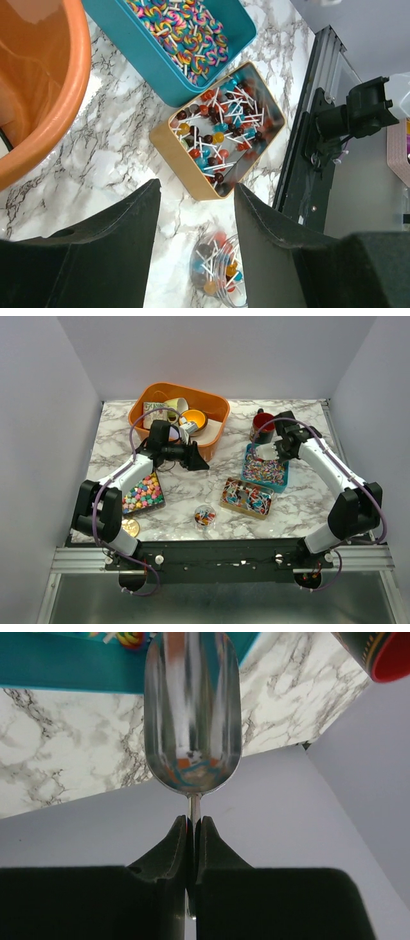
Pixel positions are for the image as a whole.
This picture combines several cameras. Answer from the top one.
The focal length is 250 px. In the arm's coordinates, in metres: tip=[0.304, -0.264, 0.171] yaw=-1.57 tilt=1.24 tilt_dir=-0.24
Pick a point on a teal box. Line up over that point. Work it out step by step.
Teal box: at (186, 38)
Going straight down, the gripper lands at: (119, 207)
Offset right in the picture ≈ 0.063 m
Offset up in the picture ≈ 0.237 m
Picture right, in the arm's axes = (cos(yaw), sin(yaw)) = (cos(-1.57), sin(-1.57)) = (0.001, -1.000)
Picture up, in the arm's axes = (-sin(yaw), cos(yaw)) = (1.000, 0.001)
Move = offset right × picture right + offset up × picture up = 0.063 × (0.001, -1.000) + 0.237 × (1.000, 0.001) = (0.237, -0.063) m
Target = tip + move = (0.304, -0.264) + (0.237, -0.063) = (0.541, -0.327) m
Distance to move = √(0.237² + (-0.063)²) = 0.245 m
Lined up before moving (within 0.02 m)? 0.245 ≥ 0.02, so no
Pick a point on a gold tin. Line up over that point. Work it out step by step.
Gold tin: at (224, 128)
Going straight down, the gripper lands at: (119, 207)
Offset right in the picture ≈ 0.134 m
Offset up in the picture ≈ 0.118 m
Picture right, in the arm's axes = (cos(yaw), sin(yaw)) = (cos(-1.57), sin(-1.57)) = (0.001, -1.000)
Picture up, in the arm's axes = (-sin(yaw), cos(yaw)) = (1.000, 0.001)
Move = offset right × picture right + offset up × picture up = 0.134 × (0.001, -1.000) + 0.118 × (1.000, 0.001) = (0.118, -0.134) m
Target = tip + move = (0.304, -0.264) + (0.118, -0.134) = (0.422, -0.398) m
Distance to move = √(0.118² + (-0.134)²) = 0.179 m
Lined up before moving (within 0.02 m)? 0.179 ≥ 0.02, so no
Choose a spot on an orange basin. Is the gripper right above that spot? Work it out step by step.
Orange basin: at (32, 77)
Going straight down, the gripper lands at: (119, 207)
Offset right in the picture ≈ -0.095 m
Offset up in the picture ≈ 0.082 m
Picture right, in the arm's axes = (cos(yaw), sin(yaw)) = (cos(-1.57), sin(-1.57)) = (0.001, -1.000)
Picture up, in the arm's axes = (-sin(yaw), cos(yaw)) = (1.000, 0.001)
Move = offset right × picture right + offset up × picture up = -0.095 × (0.001, -1.000) + 0.082 × (1.000, 0.001) = (0.082, 0.095) m
Target = tip + move = (0.304, -0.264) + (0.082, 0.095) = (0.386, -0.169) m
Distance to move = √(0.082² + 0.095²) = 0.125 m
Lined up (within 0.02 m)? 0.125 ≥ 0.02, so no
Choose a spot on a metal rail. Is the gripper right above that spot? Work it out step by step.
Metal rail: at (307, 160)
Going straight down, the gripper lands at: (119, 207)
Offset right in the picture ≈ 0.360 m
Offset up in the picture ≈ 0.111 m
Picture right, in the arm's axes = (cos(yaw), sin(yaw)) = (cos(-1.57), sin(-1.57)) = (0.001, -1.000)
Picture up, in the arm's axes = (-sin(yaw), cos(yaw)) = (1.000, 0.001)
Move = offset right × picture right + offset up × picture up = 0.360 × (0.001, -1.000) + 0.111 × (1.000, 0.001) = (0.111, -0.360) m
Target = tip + move = (0.304, -0.264) + (0.111, -0.360) = (0.415, -0.624) m
Distance to move = √(0.111² + (-0.360)²) = 0.377 m
Lined up (within 0.02 m)? 0.377 ≥ 0.02, so no
